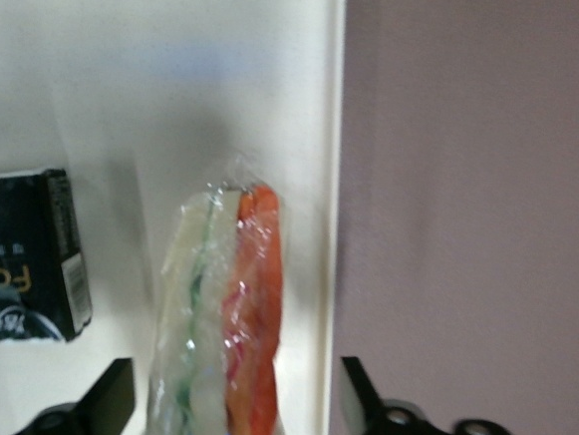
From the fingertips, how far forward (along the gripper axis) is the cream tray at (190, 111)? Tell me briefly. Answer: Roughly 30 millimeters ahead of the tips.
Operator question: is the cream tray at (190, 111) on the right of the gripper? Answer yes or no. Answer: No
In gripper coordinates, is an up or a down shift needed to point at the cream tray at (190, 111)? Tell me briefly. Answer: You'd move up.
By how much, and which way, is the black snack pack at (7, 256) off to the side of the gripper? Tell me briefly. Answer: 94 millimeters to the left.
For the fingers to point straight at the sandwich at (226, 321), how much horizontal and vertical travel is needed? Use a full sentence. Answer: 4 millimeters to the left and 23 millimeters up should do it.
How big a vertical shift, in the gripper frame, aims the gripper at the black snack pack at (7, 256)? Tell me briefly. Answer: I'd say 43 millimeters up.
